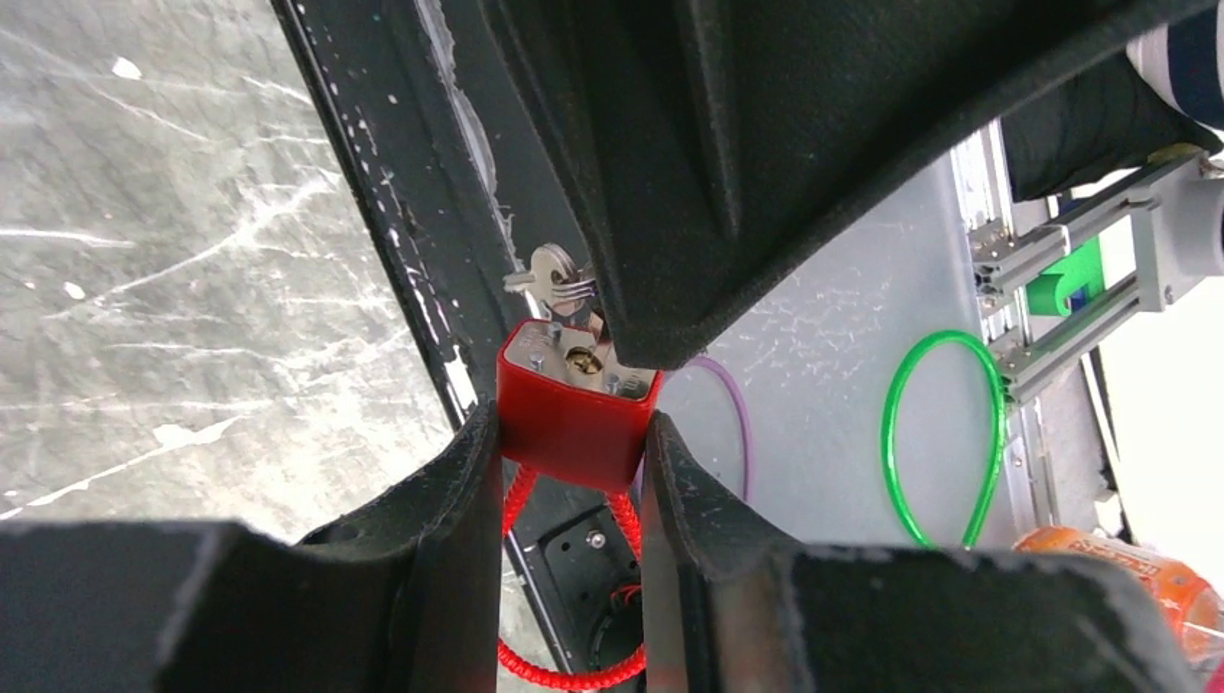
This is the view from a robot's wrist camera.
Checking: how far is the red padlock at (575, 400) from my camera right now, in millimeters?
124

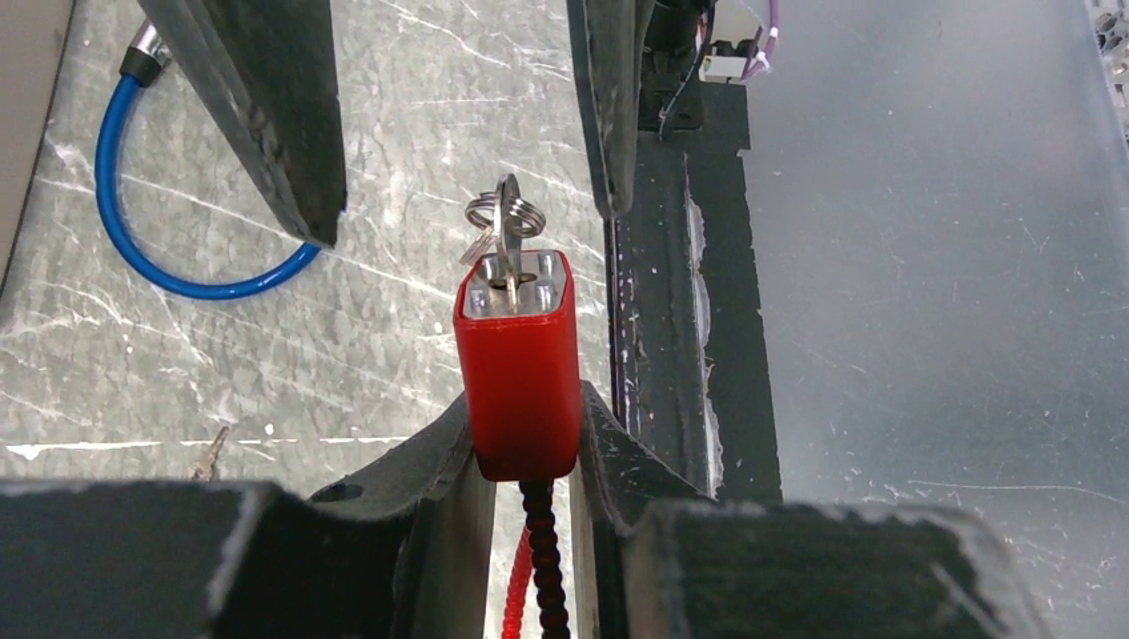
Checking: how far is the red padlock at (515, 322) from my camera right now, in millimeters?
86

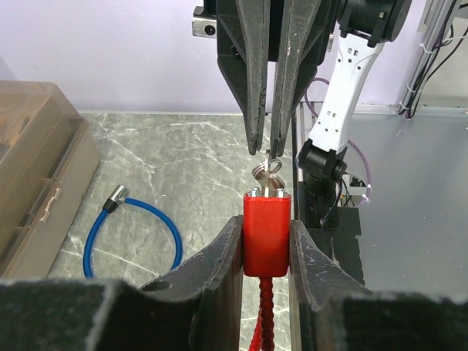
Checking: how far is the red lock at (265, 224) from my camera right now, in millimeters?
123

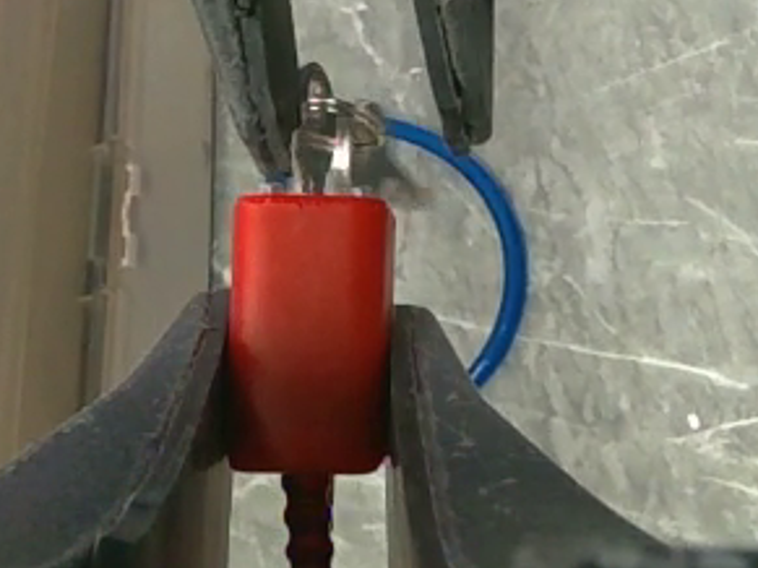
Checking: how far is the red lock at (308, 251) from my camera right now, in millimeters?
123

